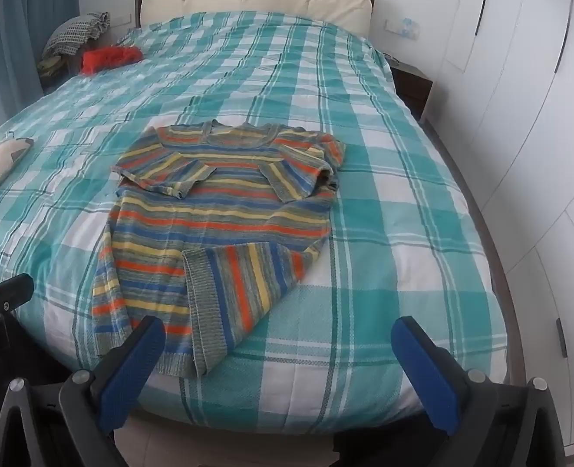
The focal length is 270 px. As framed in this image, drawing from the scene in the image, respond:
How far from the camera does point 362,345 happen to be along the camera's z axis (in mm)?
284

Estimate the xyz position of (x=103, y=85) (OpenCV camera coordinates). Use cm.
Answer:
(-76.5, -63.4, 79.9)

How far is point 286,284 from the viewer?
12.16 inches

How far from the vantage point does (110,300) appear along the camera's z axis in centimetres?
25.9

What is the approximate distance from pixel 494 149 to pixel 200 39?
1697 millimetres

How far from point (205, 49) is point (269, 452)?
1705mm

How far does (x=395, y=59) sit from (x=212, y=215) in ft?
6.24

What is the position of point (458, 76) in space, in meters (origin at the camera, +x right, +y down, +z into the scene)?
(1.158, -1.051, 1.278)

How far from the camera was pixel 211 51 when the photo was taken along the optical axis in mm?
1103

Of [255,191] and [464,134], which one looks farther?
[464,134]

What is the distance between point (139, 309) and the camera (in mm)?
266

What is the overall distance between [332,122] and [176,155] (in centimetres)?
36.6

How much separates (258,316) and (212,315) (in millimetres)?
50

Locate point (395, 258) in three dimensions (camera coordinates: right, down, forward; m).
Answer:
(0.161, 0.037, 0.372)

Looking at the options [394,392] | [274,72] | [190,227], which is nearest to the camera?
[394,392]

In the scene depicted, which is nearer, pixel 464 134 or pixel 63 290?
pixel 63 290

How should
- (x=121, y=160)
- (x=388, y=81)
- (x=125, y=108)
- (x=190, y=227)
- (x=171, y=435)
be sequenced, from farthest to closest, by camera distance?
(x=388, y=81) > (x=125, y=108) > (x=171, y=435) > (x=121, y=160) > (x=190, y=227)

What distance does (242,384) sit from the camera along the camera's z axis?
0.833 ft

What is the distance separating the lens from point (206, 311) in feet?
0.89

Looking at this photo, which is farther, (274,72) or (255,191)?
(274,72)

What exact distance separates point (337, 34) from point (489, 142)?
106.2cm

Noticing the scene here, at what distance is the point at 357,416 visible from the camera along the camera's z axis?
0.867ft

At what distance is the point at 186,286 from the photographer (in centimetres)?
29.0
